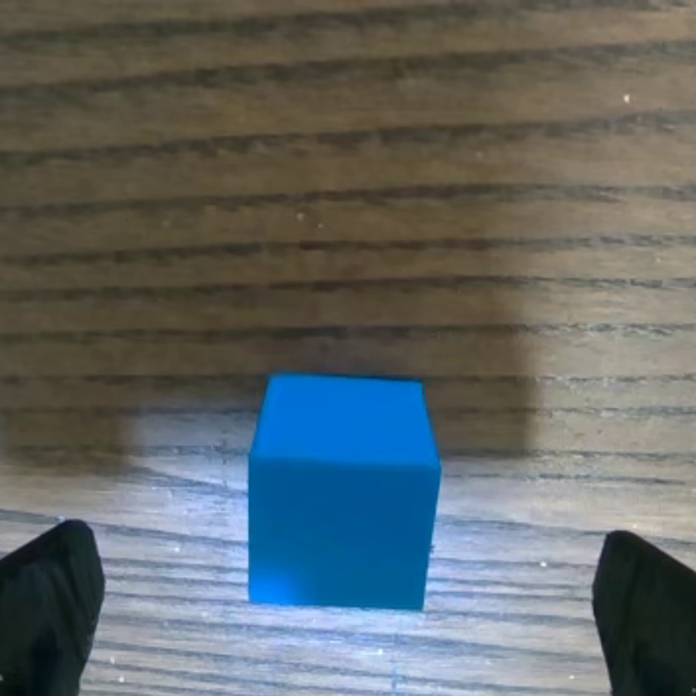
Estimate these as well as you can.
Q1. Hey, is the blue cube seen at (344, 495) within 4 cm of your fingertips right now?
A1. Yes.

